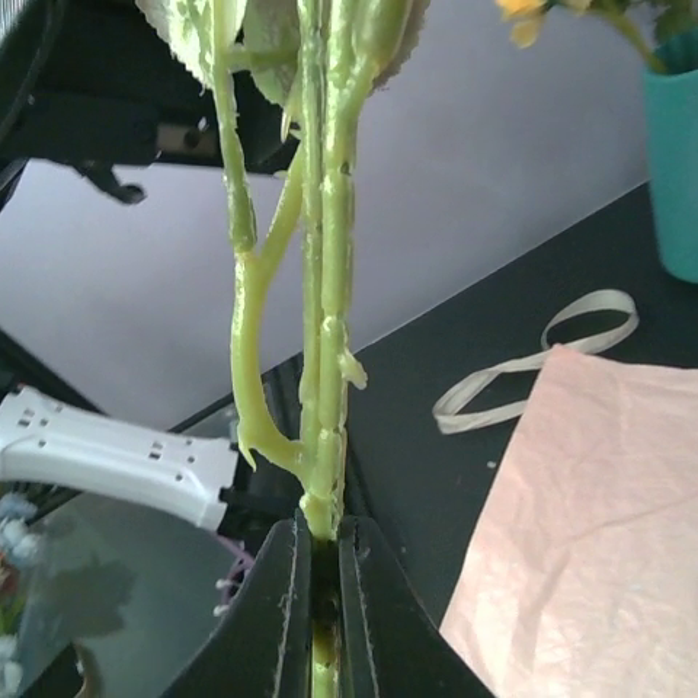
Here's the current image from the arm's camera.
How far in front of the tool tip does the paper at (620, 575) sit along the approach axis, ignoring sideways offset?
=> around 9.0 in
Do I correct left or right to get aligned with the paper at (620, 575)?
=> right
